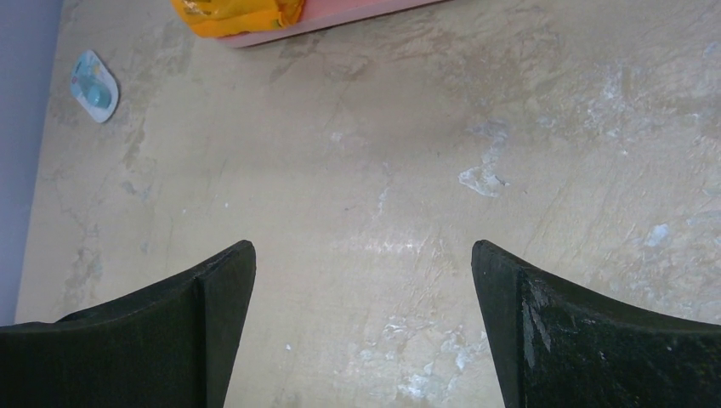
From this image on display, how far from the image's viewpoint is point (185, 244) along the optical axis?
42.4 cm

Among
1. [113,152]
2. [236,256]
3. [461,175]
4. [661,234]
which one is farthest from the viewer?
[113,152]

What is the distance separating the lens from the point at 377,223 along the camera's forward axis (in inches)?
12.26

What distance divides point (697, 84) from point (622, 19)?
63 mm

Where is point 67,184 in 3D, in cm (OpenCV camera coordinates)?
(-47.4, -4.1, 57.6)

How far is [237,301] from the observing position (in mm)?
128

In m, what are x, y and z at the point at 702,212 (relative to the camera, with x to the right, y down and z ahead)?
(0.196, 0.002, 0.213)

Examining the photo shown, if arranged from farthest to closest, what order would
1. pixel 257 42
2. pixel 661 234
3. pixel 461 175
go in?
1. pixel 257 42
2. pixel 461 175
3. pixel 661 234

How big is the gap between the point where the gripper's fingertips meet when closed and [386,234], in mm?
158

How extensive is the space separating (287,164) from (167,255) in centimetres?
20.2

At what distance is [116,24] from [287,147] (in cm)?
42.7

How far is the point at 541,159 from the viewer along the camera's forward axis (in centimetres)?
25.7

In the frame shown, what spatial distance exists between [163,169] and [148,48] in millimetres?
191

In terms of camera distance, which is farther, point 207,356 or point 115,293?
point 115,293

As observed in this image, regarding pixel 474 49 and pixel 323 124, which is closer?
pixel 474 49

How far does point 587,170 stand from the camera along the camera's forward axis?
243mm

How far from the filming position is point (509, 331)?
0.111 meters

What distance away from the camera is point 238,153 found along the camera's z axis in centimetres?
40.0

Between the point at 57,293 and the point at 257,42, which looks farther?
the point at 57,293

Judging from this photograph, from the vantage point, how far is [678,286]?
214 mm

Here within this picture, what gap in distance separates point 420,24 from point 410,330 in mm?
254

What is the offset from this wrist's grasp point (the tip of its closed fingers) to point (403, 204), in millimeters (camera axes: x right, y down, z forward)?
(31, -20, 152)

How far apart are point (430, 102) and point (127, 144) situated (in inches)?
17.21

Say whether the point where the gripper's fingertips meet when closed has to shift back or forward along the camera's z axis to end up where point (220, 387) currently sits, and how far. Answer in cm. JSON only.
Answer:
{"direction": "back", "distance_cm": 3.5}

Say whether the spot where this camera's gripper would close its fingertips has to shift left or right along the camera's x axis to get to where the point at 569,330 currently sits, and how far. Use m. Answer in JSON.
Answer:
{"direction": "right", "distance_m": 0.045}

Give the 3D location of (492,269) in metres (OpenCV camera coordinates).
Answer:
(0.043, 0.020, 0.126)

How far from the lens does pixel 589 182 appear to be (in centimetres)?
24.2
